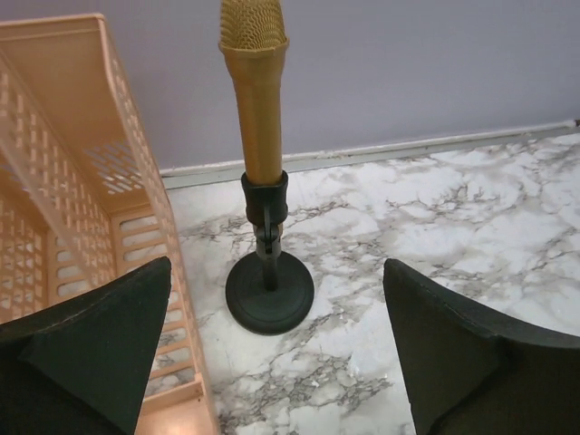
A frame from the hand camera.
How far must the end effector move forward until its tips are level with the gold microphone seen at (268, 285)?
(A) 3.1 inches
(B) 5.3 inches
(B) 5.3 inches
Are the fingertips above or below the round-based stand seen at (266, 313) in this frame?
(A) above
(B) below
(A) above
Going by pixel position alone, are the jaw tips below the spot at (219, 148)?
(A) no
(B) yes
(B) yes
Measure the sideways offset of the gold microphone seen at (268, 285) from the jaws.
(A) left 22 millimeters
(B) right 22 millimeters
(A) left 22 millimeters
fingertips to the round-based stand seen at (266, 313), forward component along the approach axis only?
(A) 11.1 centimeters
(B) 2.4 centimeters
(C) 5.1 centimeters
(A) 11.1 centimeters
